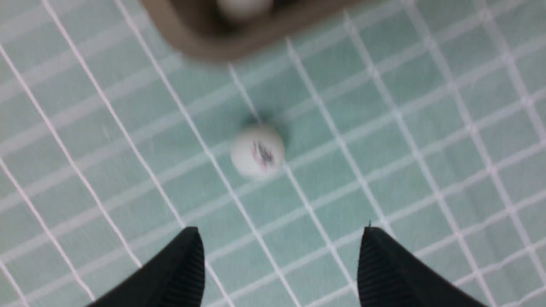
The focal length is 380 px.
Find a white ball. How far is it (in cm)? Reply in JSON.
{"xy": [258, 146], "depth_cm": 30.8}
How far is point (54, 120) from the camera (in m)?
0.31
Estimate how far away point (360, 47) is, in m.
0.31
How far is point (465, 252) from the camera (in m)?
0.33
